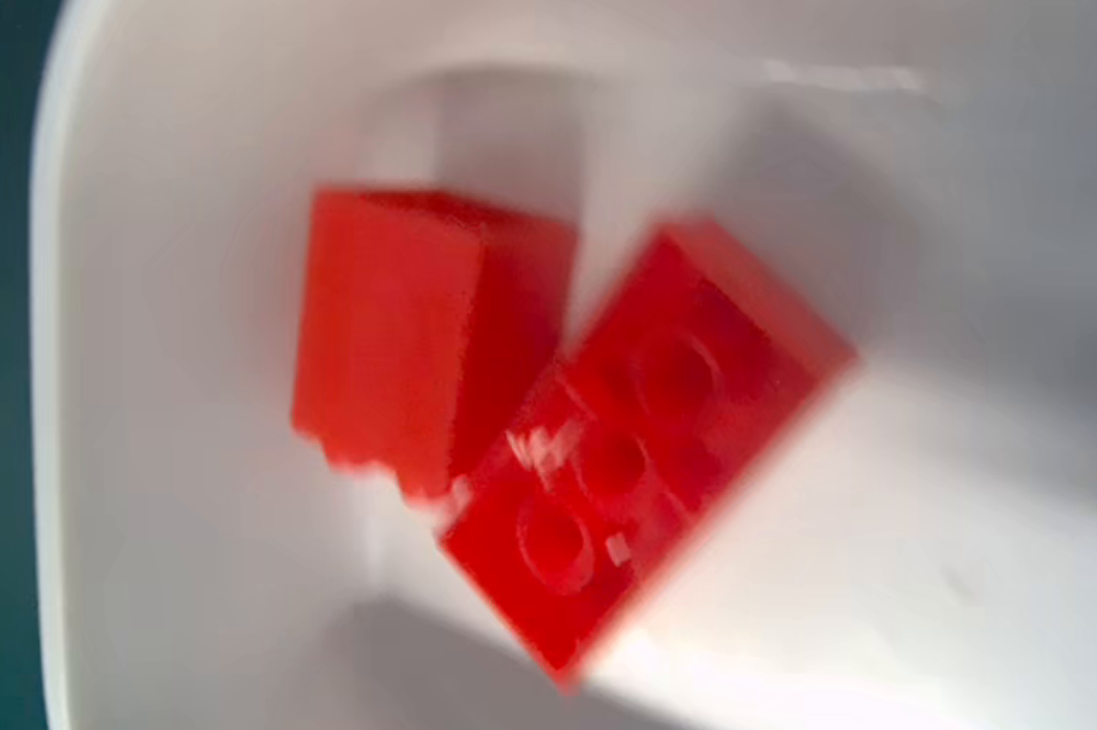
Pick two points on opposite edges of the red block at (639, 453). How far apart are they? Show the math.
Actual size ≈ 3.0 cm
Edges: (548, 374), (709, 514)
Apparent size = √((709 - 548)² + (514 - 374)²) = 213 px
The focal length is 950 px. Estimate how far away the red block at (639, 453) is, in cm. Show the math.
Depth = focal length × actual size / apparent size = 950 × 3.0 / 213 = 13.4 cm
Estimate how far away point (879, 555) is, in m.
0.144
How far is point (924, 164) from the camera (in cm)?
13.0
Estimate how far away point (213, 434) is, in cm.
14.7
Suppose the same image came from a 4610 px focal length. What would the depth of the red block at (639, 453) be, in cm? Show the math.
Depth = focal length × actual size / apparent size = 4610 × 3.0 / 213 = 64.9 cm
